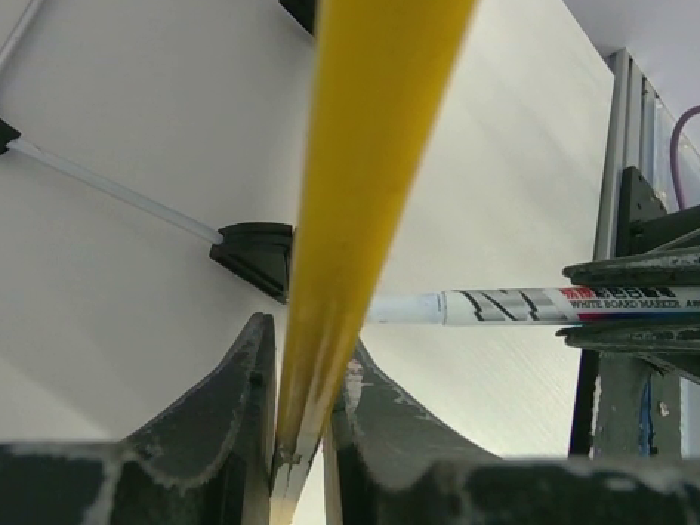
Prompt: Distance of the point at (638, 160) from the lens? No need to be exact.
Response: approximately 64 centimeters

Prompt: Give an estimate of the distance between the point at (110, 161) and the point at (89, 496). No need to be exact.
Response: approximately 22 centimeters

Prompt: What's the z-distance of the point at (89, 496) from the camera? No need to be exact.
Response: approximately 3 centimeters

